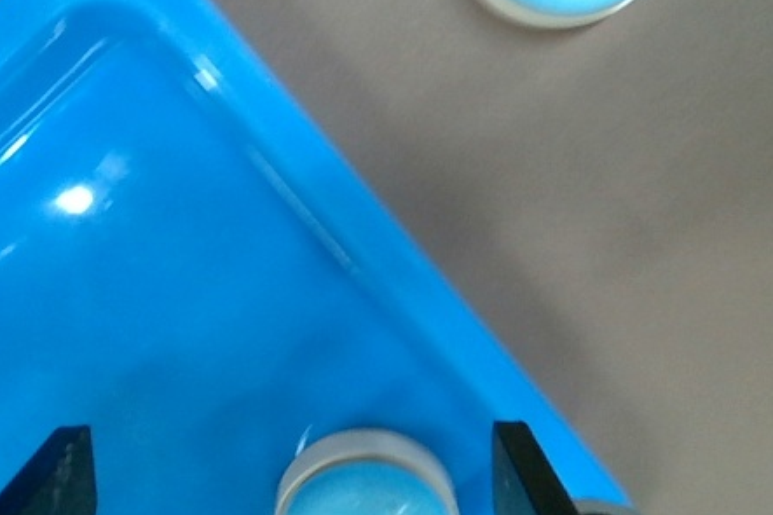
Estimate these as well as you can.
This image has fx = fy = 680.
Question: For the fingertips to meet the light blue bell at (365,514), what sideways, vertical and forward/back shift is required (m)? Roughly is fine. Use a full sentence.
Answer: Reaching the light blue bell at (365,514) means the fingers travel 0.02 meters to the right, 0.04 meters down and 0.04 meters forward.

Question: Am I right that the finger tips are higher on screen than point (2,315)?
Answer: No.

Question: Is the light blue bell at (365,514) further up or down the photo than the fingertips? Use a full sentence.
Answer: In the photo, the light blue bell at (365,514) appears further down.

